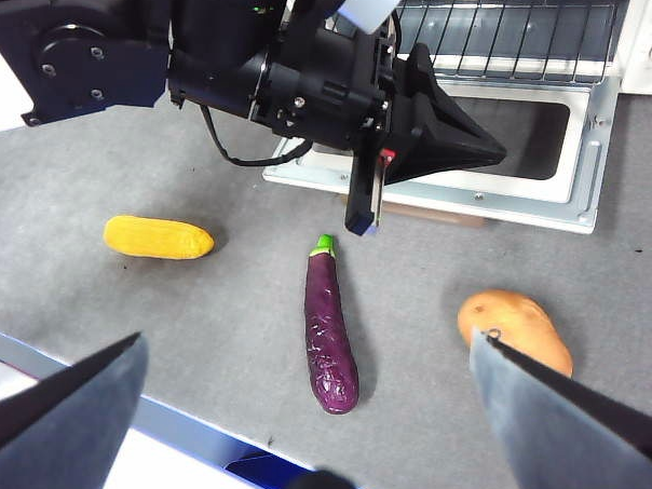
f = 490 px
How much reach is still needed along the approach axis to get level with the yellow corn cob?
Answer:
36.2 centimetres.
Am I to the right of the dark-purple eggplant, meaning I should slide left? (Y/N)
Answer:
N.
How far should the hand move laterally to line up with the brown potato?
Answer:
Right: 14.3 centimetres.
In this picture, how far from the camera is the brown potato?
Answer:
35.4 centimetres.
